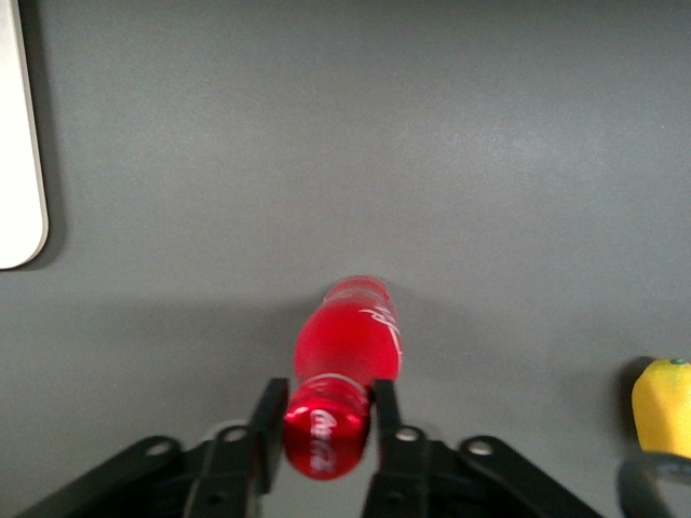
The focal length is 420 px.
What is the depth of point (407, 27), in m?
0.287
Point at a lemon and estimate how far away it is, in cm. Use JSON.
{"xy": [661, 396], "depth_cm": 26.6}
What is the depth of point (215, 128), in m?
0.301
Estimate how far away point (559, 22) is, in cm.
28.2
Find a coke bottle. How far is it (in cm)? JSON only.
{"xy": [349, 340], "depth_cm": 16.9}
